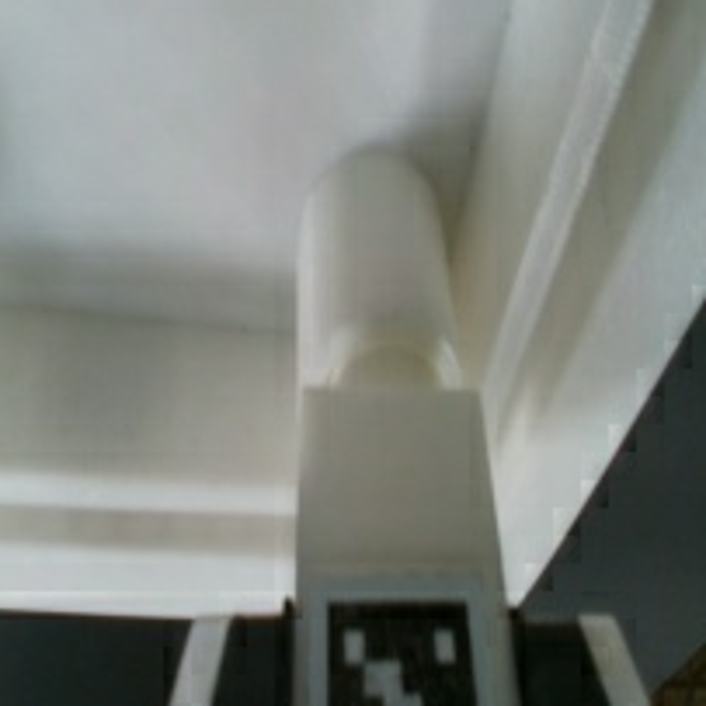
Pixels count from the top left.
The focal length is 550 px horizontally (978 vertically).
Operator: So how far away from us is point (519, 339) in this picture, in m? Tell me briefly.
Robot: Point (519, 339) has a depth from the camera of 0.111m.
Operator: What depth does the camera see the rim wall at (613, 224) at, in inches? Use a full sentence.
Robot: From the lens, the rim wall at (613, 224) is about 3.5in away.
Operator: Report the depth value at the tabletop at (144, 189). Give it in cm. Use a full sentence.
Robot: From where the picture was taken, the tabletop at (144, 189) is about 11.6cm away.
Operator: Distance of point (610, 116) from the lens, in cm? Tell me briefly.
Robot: Along the camera's viewing axis, point (610, 116) is 8.7cm out.
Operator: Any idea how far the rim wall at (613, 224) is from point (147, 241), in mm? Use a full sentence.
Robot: The actual distance between the rim wall at (613, 224) and point (147, 241) is close to 94mm.
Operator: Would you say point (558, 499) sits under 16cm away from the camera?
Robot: yes
